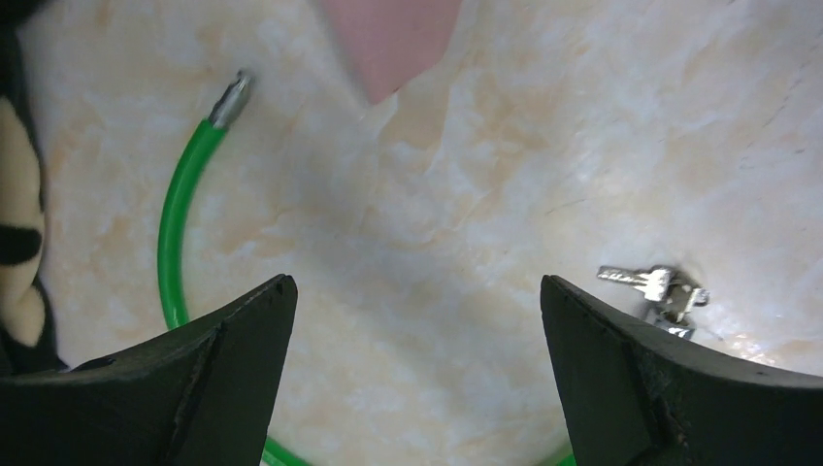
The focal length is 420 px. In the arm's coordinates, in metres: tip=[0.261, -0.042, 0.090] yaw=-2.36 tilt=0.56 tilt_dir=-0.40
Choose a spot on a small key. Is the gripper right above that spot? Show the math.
Small key: at (649, 282)
Spot straight below the gripper: (452, 219)
Offset right in the image ≈ 0.102 m
Offset up in the image ≈ -0.028 m
Image right, in the arm's axes = (cos(yaw), sin(yaw)) = (cos(-2.36), sin(-2.36)) = (-0.710, -0.704)
Image up, in the arm's axes = (-sin(yaw), cos(yaw)) = (0.704, -0.710)
Move = offset right × image right + offset up × image up = 0.102 × (-0.710, -0.704) + (-0.028) × (0.704, -0.710) = (-0.092, -0.052) m
New position = tip + move = (0.261, -0.042) + (-0.092, -0.052) = (0.169, -0.094) m
Length of the move = √((-0.092)² + (-0.052)²) = 0.106 m
Lined up (within 0.02 m)? 0.106 ≥ 0.02, so no
